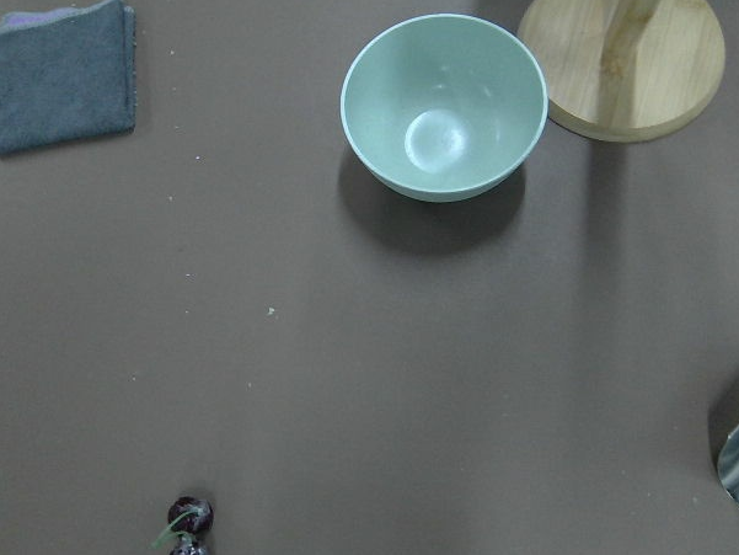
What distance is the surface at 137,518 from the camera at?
14.7 inches.

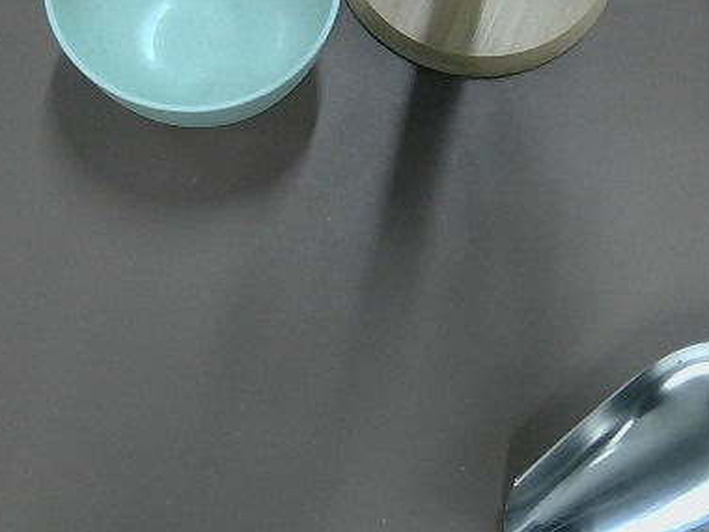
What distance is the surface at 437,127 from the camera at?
17.5 inches.

